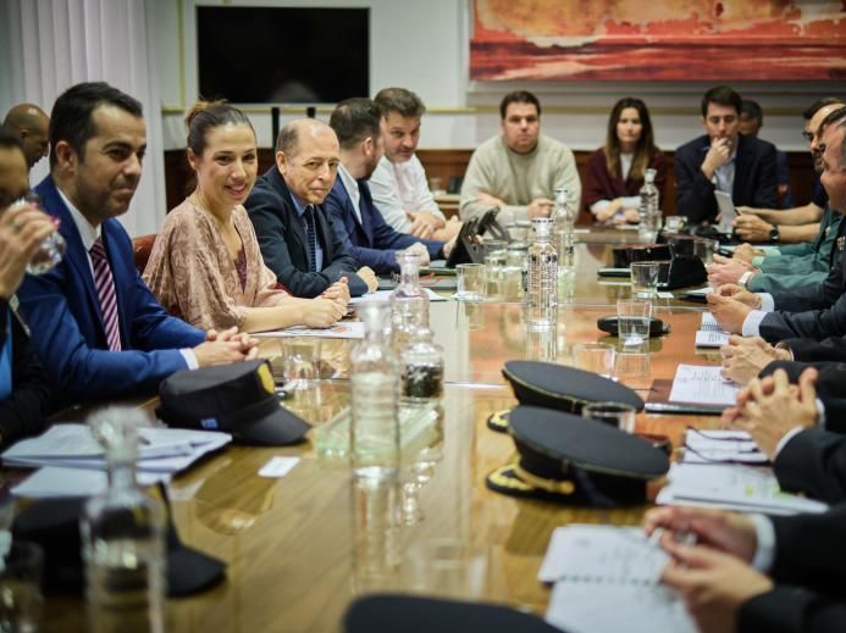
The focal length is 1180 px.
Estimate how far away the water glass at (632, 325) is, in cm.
303.9
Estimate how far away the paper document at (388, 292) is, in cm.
380.1
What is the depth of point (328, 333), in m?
3.09
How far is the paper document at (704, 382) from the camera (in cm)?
244.5
